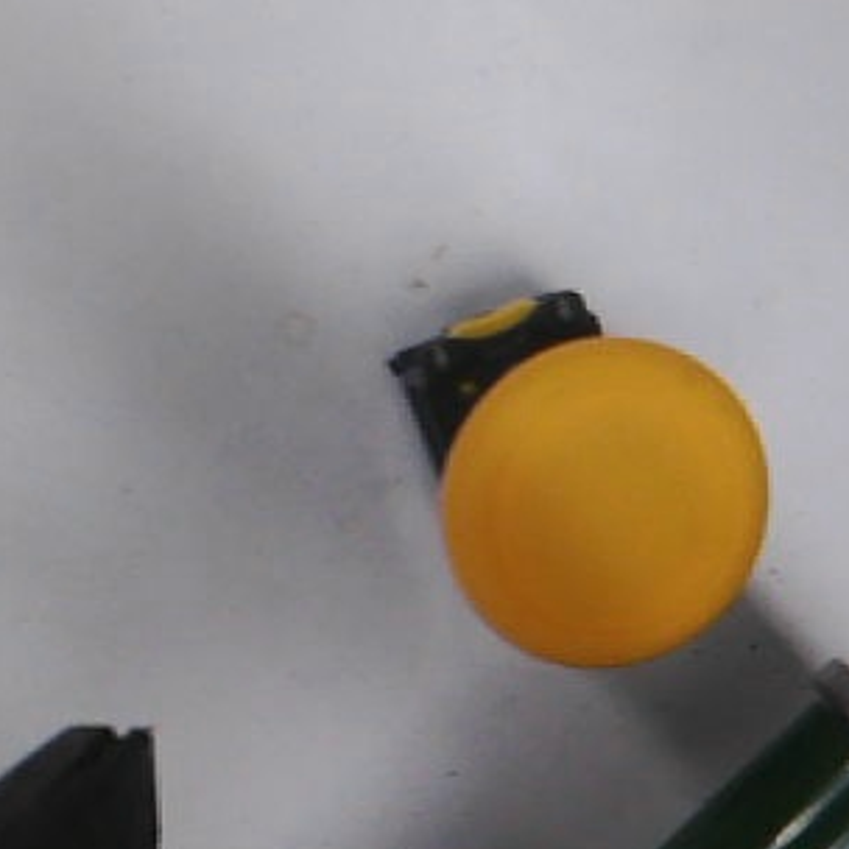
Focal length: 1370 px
The yellow button at (x=604, y=501) less wide than 0.023 m?
Answer:
No.
How far away does the yellow button at (x=604, y=501) sit from the point where this was shot?
Answer:
Maybe 0.157 m.
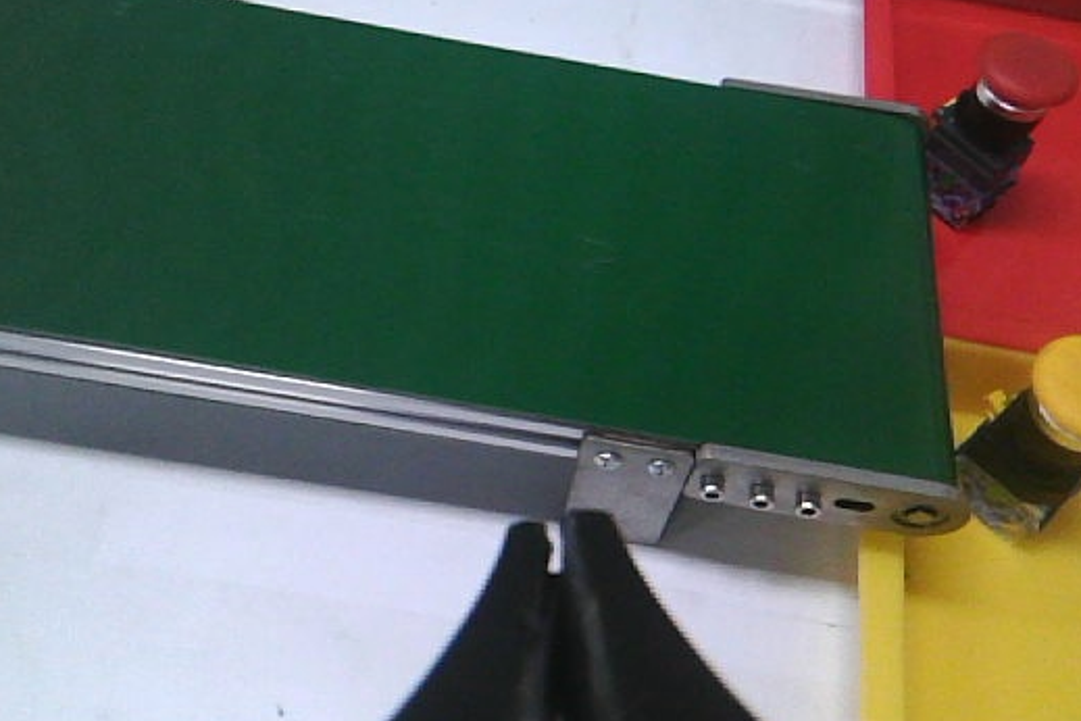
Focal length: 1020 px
The red button at (x=1029, y=71) less wide than 0.02 m?
Answer:
No.
How far away does the red button at (x=1029, y=71) sit from the point where this was shot?
Answer:
Maybe 0.385 m.
